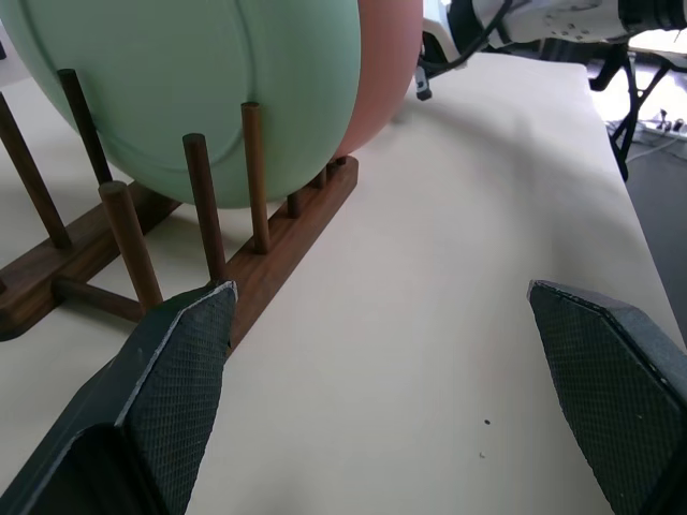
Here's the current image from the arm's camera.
How far back from the lens is the surface at (602,482)?
2.9 inches.
Guess how far the rack near (289,234) is from the lens.
9.9 inches.
Next: the surface at (295,170) or the surface at (625,440), which is closer to the camera?
The surface at (625,440).
Please estimate how far the surface at (661,454) lies from the rack near (289,234).
8.4 inches.
Taking the surface at (661,454) as the closer one, how much farther is the surface at (545,207)?
10.3 inches.
